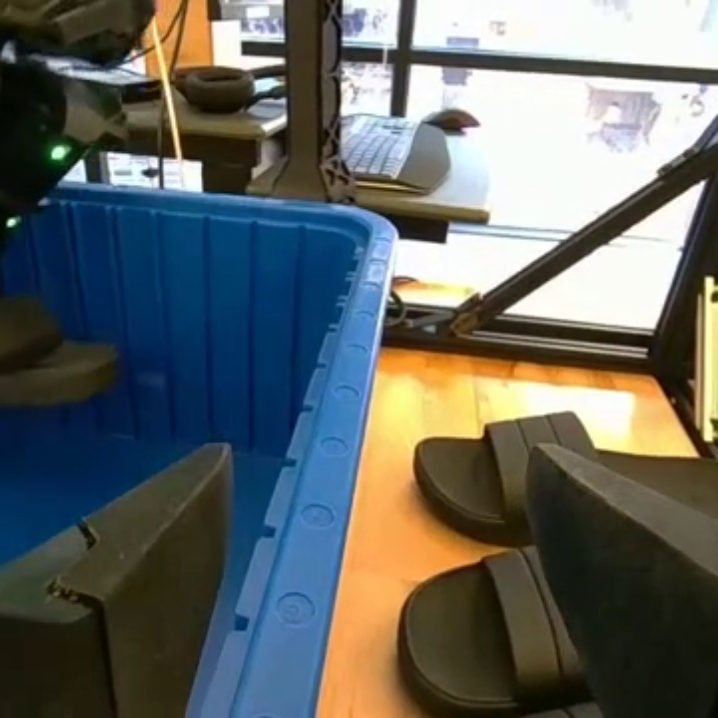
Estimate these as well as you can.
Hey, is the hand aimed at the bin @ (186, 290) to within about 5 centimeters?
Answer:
nope
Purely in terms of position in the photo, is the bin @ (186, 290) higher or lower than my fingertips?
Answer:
higher
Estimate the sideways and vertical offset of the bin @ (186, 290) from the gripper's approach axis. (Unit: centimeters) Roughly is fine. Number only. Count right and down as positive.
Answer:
[-9, 3]
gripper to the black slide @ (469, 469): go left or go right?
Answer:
right
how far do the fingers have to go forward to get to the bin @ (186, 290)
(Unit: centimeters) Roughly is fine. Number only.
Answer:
28
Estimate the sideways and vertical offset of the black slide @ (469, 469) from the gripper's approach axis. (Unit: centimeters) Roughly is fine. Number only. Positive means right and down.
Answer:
[10, 19]
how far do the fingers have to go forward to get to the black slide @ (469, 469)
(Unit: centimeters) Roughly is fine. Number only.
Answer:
34
